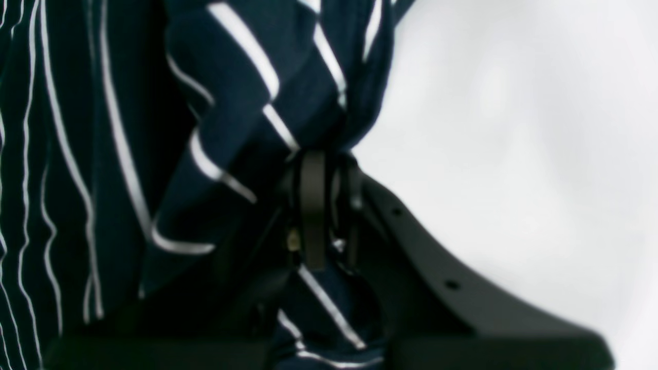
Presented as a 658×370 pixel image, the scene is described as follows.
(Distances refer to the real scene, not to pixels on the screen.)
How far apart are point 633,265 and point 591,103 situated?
6.3 cm

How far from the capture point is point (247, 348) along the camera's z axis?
0.039 meters

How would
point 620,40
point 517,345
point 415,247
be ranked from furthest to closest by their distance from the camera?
point 620,40 → point 415,247 → point 517,345

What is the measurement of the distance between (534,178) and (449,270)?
2.99 inches

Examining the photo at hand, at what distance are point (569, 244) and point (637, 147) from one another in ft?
0.135

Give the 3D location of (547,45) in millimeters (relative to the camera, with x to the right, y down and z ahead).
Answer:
(80, -51, 102)

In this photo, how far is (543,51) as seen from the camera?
0.338 feet

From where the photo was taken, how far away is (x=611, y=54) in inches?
3.81

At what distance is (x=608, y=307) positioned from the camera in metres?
0.109

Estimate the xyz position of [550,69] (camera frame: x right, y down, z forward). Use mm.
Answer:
(82, -43, 103)

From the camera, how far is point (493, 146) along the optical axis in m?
0.112

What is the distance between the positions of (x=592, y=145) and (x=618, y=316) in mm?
69

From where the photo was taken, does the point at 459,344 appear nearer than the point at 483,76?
Yes

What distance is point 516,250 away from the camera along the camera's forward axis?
0.114 meters

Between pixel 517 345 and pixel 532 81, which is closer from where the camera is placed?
pixel 517 345

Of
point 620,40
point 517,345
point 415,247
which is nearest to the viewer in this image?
point 517,345

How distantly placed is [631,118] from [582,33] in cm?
3.5

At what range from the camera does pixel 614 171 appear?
10.2 cm

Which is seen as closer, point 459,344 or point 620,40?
point 459,344

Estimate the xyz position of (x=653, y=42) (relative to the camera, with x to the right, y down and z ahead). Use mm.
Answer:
(109, -48, 92)

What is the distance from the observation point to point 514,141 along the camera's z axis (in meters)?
0.110

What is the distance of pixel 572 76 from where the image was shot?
4.01 inches

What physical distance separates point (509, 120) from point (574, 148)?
0.083 feet
